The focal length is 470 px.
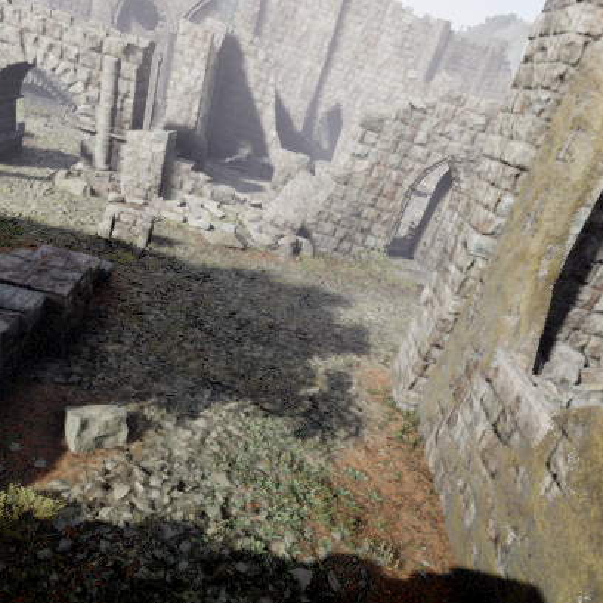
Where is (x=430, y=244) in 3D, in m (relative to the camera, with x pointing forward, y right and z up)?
(18.13, 4.83, 2.07)

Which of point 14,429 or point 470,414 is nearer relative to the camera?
point 14,429

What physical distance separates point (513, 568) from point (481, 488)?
45.4 inches

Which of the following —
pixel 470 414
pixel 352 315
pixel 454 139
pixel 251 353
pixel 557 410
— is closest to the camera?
pixel 557 410

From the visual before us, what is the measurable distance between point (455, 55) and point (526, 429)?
4349cm

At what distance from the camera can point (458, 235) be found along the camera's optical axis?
874 centimetres

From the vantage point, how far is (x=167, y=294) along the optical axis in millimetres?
10924

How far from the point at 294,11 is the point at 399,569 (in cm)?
3445

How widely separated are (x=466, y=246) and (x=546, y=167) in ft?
5.59

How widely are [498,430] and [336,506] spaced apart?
2384 millimetres

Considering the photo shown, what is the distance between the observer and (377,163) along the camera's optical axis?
16.5 m

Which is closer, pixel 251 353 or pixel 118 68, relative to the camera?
pixel 251 353

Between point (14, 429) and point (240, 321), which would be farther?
point (240, 321)

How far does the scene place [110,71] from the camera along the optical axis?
15200 millimetres

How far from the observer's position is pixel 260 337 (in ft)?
33.8

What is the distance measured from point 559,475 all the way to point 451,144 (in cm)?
1359

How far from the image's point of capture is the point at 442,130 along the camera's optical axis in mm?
16138

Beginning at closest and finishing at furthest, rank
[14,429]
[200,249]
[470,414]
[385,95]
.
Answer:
[14,429], [470,414], [200,249], [385,95]

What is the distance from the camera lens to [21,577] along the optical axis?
4318 millimetres

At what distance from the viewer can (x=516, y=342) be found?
7.01m

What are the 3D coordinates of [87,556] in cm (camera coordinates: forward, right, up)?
(474, -225, -269)

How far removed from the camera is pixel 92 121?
15868 mm

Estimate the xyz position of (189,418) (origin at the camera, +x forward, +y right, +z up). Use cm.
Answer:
(722, -175, -185)
